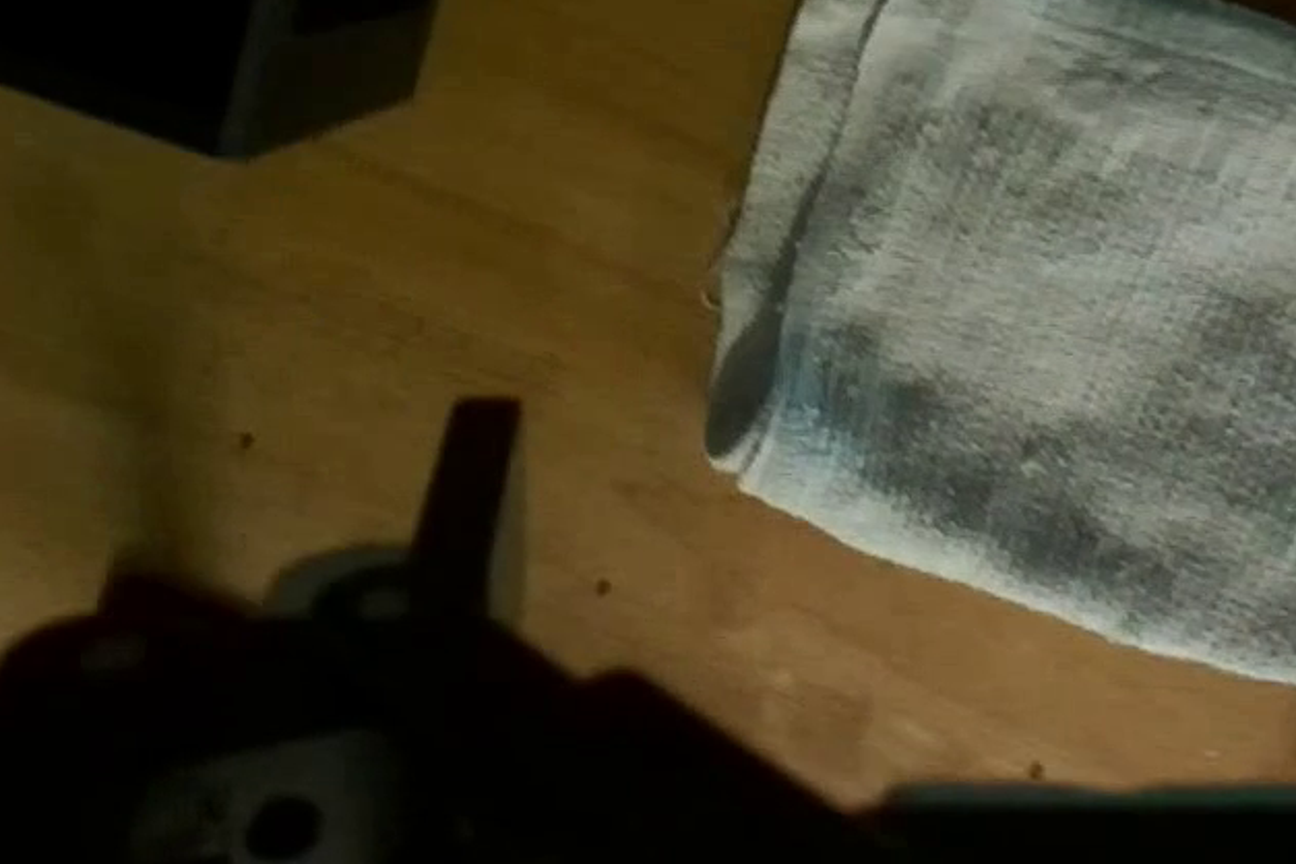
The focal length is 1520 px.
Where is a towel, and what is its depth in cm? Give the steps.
Position in the image: (1133, 228)
Opposite edges: (1001, 596), (1225, 2)
Size in the image = sqrt((1225 - 1001)^2 + (596 - 2)^2) = 635 px
True size ≈ 19.0 cm
Distance = focal length * true size / size in the image = 1520 * 19.0 / 635 = 45.5 cm
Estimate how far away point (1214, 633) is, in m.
0.452
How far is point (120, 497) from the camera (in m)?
0.566
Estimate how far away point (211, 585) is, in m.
0.567
